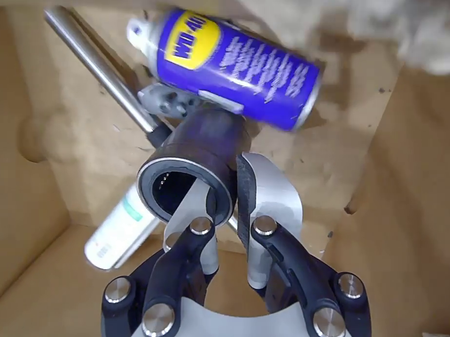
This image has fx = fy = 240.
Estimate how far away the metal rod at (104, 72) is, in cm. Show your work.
True size ≈ 10.3 cm
Edge pixels: (50, 8), (153, 130)
Size in the image = sqrt((153 - 50)^2 + (130 - 8)^2) = 160 px
Distance = focal length * true size / size in the image = 240 * 10.3 / 160 = 15.4 cm
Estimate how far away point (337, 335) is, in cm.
5.6
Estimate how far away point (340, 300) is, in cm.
6.7
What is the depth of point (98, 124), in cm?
19.4
